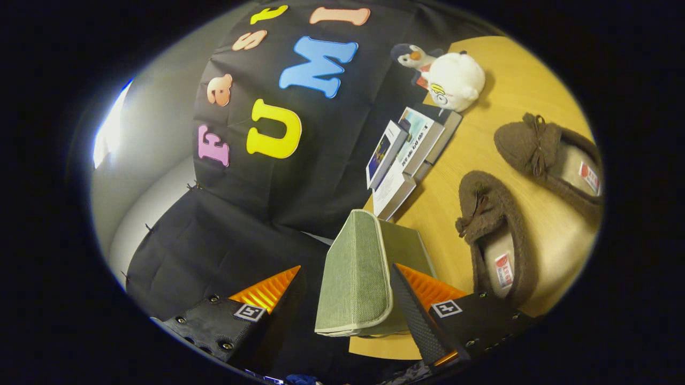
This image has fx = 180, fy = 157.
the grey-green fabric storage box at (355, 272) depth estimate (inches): 8.6
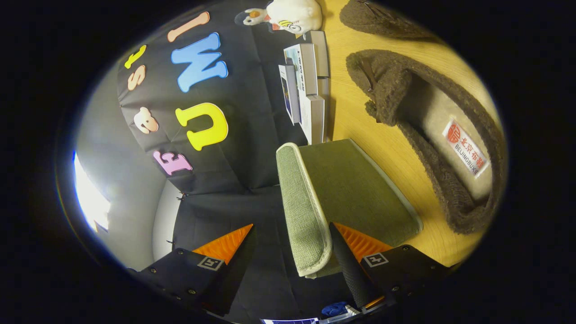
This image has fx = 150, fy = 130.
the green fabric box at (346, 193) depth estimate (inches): 7.8
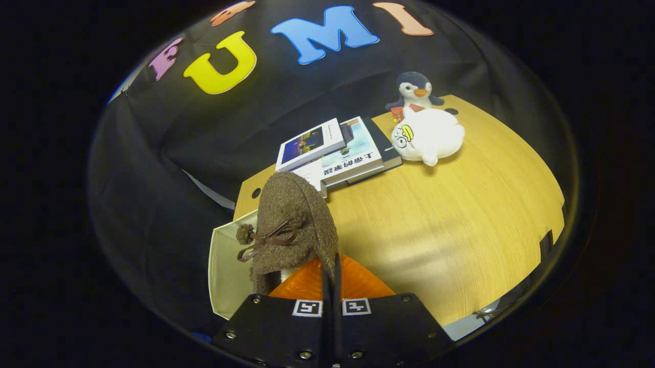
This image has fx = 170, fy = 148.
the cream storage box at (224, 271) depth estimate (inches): 11.7
